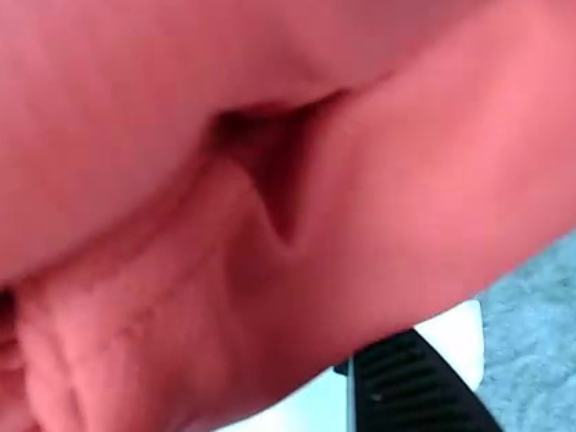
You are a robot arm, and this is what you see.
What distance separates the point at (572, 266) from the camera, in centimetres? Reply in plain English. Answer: 14.4 centimeters, roughly.
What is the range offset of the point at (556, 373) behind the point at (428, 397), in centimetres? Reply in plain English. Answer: Around 6.2 centimeters, I think.
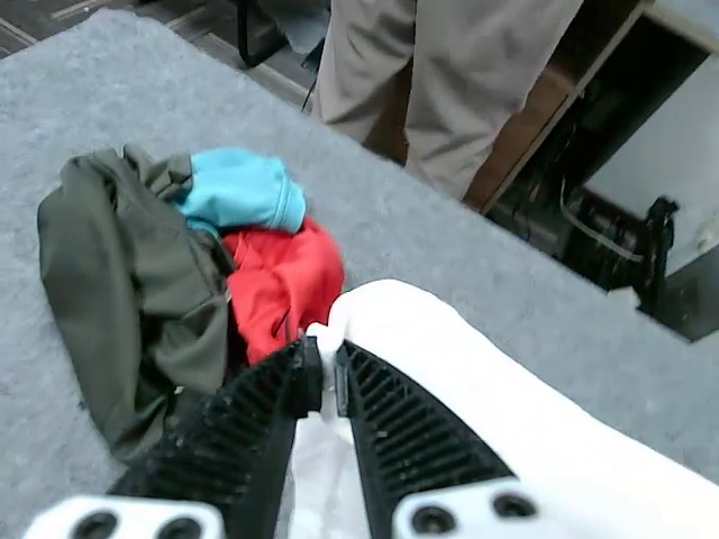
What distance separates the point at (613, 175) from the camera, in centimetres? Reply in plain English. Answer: 130.4 centimeters, roughly.
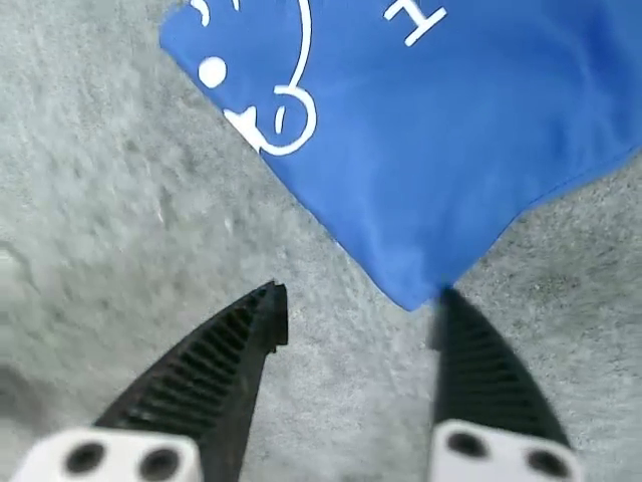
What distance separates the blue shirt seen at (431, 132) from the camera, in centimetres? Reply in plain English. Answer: 18.7 centimeters, roughly.
